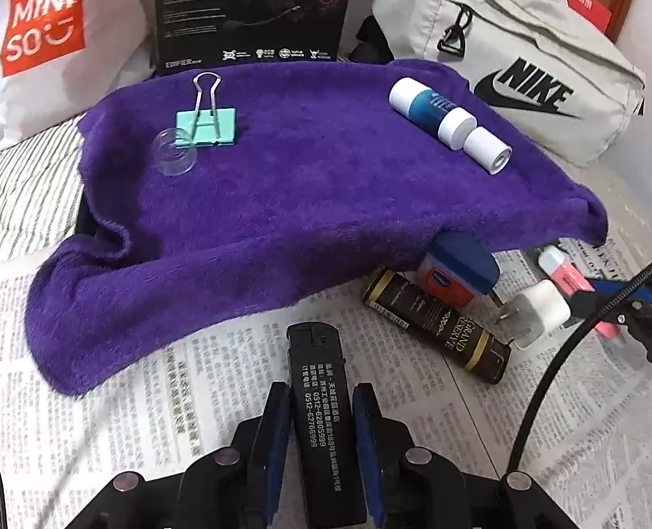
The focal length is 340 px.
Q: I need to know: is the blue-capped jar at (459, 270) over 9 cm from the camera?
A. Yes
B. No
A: A
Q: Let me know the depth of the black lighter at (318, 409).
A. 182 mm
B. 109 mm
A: B
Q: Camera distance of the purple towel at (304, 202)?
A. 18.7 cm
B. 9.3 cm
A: A
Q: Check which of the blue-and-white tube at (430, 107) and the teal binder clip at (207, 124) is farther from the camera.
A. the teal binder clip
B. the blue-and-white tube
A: B
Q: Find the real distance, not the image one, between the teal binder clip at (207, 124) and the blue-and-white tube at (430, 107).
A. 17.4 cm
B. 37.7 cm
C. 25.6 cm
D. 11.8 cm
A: A
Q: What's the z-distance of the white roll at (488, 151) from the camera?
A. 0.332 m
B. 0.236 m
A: B
